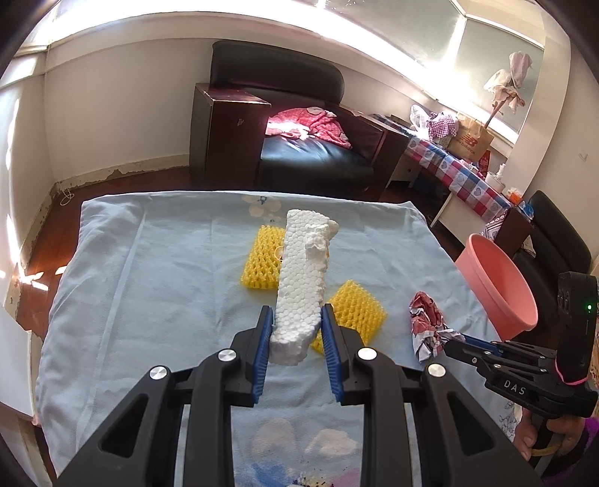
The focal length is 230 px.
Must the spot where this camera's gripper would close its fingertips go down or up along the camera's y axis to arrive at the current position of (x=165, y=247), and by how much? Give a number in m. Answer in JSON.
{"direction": "up", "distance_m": 0.042}

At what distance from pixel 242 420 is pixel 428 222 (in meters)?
1.77

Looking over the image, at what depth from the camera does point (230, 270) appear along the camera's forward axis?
0.707 ft

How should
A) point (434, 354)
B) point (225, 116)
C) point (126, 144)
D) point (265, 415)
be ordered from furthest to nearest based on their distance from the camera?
point (126, 144)
point (225, 116)
point (434, 354)
point (265, 415)

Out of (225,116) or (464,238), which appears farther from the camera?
(464,238)

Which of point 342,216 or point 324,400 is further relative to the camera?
point 342,216

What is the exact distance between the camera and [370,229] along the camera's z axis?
324 mm

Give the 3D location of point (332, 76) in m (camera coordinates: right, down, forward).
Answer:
(0.205, -1.049, 1.054)

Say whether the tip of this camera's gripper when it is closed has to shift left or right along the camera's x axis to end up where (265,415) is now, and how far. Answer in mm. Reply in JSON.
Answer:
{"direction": "left", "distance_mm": 23}

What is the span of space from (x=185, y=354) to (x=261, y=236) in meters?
0.13

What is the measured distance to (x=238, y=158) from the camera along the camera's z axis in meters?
0.68

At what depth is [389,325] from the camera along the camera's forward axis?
0.22 meters

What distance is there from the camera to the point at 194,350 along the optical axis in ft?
0.50

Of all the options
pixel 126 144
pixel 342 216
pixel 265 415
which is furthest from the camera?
pixel 126 144

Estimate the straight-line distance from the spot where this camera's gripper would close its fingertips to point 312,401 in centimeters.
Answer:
7.8

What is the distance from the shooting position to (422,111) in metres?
1.40

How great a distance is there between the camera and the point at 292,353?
0.10 meters

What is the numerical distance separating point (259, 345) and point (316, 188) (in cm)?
86.8

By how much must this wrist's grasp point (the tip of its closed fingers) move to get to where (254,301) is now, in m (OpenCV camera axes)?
(-0.038, 0.007, 0.068)

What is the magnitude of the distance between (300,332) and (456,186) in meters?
1.58

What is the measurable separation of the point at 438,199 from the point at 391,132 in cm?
138.5

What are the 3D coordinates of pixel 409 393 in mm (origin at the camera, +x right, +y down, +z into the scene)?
(37, 46, 60)

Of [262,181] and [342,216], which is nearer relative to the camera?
[342,216]

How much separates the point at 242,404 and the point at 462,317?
30.4 cm

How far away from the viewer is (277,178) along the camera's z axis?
0.78 metres

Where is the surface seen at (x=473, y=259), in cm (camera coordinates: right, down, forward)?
(27.9, 0.8, 28.8)

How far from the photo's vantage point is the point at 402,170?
67.20 inches
